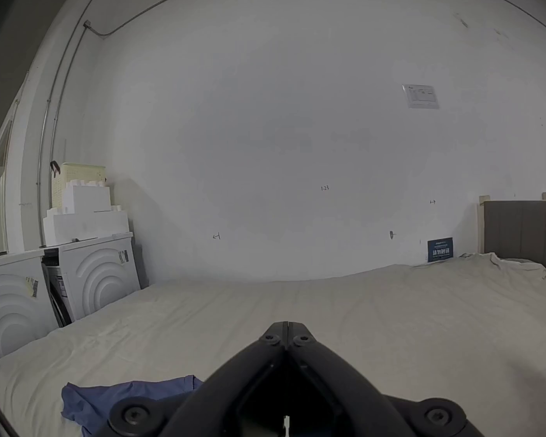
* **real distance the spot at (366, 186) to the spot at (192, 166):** 101.4 cm
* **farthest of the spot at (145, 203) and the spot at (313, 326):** the spot at (145, 203)
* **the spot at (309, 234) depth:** 115.8 cm
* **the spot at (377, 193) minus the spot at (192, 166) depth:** -20.1 cm
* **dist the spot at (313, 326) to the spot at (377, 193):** 79.1 cm
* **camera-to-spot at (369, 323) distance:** 55.4 cm
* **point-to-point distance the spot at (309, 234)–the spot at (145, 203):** 111.2 cm
